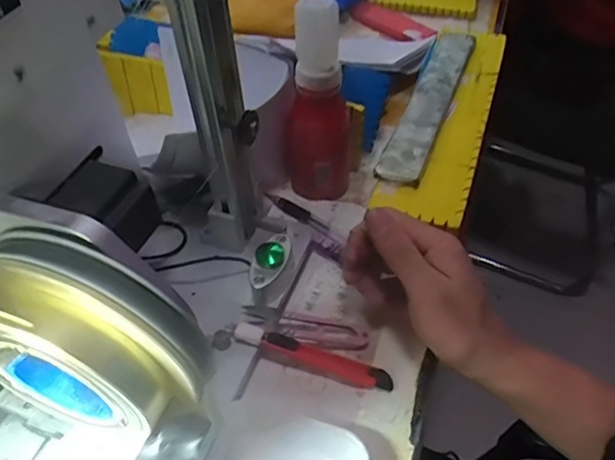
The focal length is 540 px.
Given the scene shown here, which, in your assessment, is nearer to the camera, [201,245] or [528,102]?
[201,245]

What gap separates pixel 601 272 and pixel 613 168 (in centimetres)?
29.7

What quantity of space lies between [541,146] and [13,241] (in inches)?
42.07

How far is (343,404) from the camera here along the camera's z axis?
0.391m

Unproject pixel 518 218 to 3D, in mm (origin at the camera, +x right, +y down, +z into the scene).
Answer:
(513, -29, 1295)

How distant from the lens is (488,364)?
0.365 metres

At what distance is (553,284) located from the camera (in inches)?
51.47

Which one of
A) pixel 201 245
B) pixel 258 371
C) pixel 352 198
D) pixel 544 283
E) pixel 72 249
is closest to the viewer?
pixel 72 249

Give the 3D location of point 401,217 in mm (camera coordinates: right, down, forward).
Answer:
(71, -9, 405)

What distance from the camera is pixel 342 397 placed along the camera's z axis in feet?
1.295

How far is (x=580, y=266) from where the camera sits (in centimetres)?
127.3

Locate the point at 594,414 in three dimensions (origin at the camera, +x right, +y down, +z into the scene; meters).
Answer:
(0.198, 0.127, 0.360)

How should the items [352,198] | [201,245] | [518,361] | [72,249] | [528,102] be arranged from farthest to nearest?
[528,102], [352,198], [201,245], [518,361], [72,249]

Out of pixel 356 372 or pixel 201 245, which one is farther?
pixel 201 245

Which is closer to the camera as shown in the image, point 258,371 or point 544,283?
point 258,371

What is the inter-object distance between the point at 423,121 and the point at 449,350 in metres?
0.251

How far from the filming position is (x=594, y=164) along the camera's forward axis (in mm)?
1080

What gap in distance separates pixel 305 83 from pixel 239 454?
303mm

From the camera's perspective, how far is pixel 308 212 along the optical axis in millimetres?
520

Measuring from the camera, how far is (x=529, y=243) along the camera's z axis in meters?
1.302

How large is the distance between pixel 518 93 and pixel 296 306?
707 millimetres

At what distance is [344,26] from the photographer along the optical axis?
798 mm

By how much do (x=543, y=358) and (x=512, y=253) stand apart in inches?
39.53
